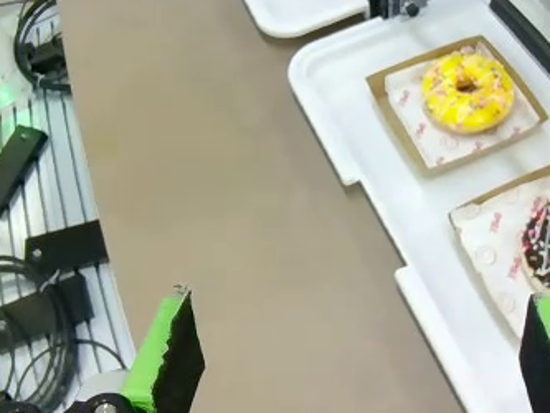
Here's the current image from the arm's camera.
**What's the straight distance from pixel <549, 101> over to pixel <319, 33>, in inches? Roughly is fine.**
Roughly 11 in in a straight line.

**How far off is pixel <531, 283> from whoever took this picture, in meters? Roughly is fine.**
0.48 m, roughly.

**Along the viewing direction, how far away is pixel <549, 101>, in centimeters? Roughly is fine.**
It's about 57 cm away.

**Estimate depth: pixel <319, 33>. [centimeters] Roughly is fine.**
Close to 68 cm.

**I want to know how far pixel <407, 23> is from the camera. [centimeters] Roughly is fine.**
It's roughly 65 cm from the lens.

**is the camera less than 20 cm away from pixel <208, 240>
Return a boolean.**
False

